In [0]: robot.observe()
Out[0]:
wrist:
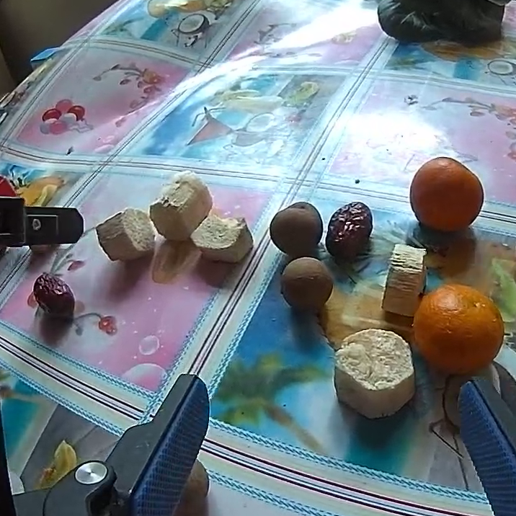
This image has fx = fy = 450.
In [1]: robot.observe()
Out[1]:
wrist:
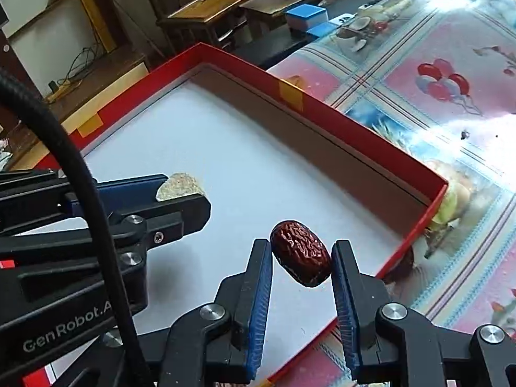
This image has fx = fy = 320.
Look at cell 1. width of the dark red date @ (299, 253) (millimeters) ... 18
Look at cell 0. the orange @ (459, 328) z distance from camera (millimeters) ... 146
